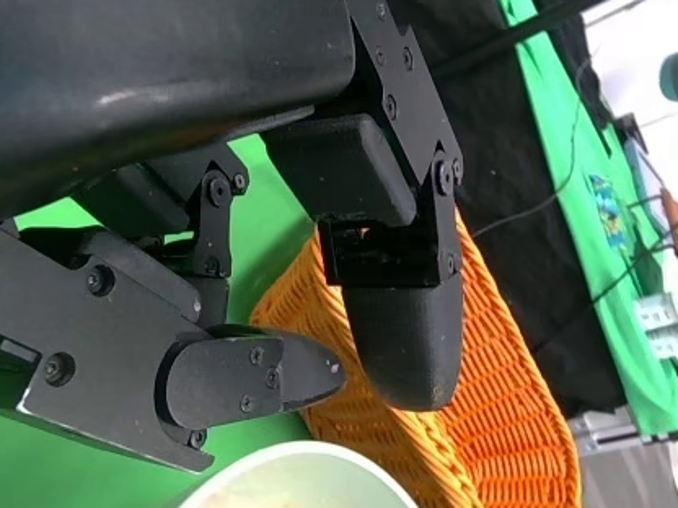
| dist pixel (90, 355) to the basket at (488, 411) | 45.1 cm. |
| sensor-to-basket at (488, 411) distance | 49.6 cm. |
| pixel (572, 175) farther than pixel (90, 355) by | 85.6 cm. |
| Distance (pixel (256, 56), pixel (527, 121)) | 88.9 cm. |
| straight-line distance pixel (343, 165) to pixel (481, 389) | 41.0 cm. |
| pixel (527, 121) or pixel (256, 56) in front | Pixel (256, 56). |
